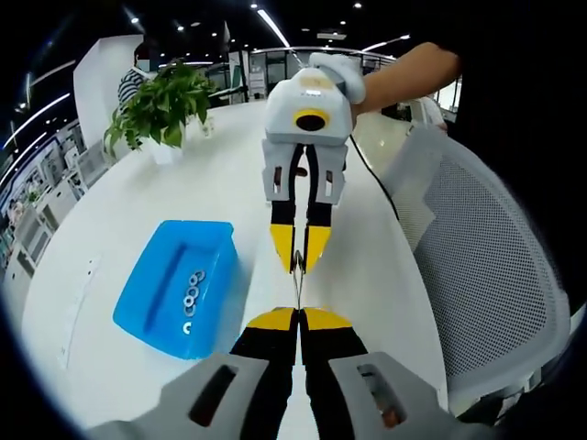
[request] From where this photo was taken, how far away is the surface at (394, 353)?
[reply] 15.0 cm
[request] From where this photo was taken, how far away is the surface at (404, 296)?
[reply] 20.0 cm
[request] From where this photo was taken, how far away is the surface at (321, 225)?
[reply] 17.7 cm
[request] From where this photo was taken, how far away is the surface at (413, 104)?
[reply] 155.8 cm
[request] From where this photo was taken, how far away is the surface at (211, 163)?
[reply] 48.4 cm
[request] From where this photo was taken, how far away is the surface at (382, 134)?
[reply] 311.0 cm
